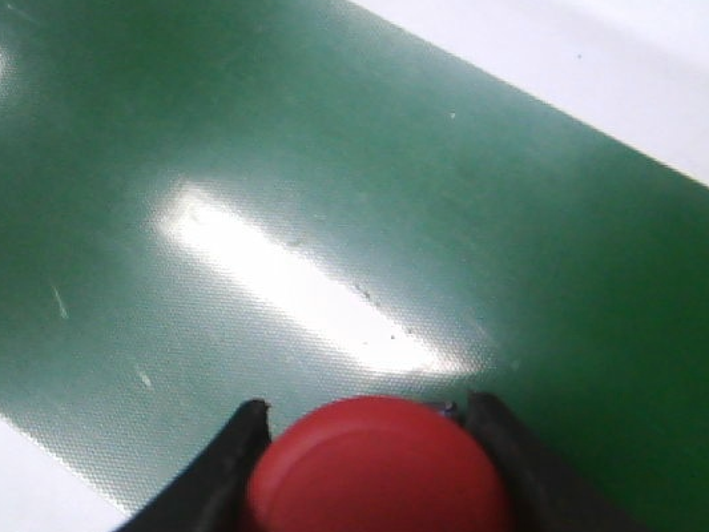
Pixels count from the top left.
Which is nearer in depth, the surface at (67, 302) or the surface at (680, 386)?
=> Of the surface at (67, 302) and the surface at (680, 386), the lower depth value goes to the surface at (680, 386).
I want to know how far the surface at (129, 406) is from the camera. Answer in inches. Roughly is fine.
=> The camera depth at the surface at (129, 406) is 7 inches.
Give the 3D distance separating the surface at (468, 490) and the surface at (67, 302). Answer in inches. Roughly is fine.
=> The surface at (468, 490) and the surface at (67, 302) are 5 inches apart.
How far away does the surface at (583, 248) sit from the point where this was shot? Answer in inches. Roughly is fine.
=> In camera coordinates, the surface at (583, 248) has a depth of 6 inches.
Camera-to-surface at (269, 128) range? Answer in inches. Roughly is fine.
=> The camera sees the surface at (269, 128) at a depth of 7 inches.
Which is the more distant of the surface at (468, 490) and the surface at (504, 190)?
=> In this photo, of the surface at (468, 490) and the surface at (504, 190), the more distant one is the surface at (504, 190).
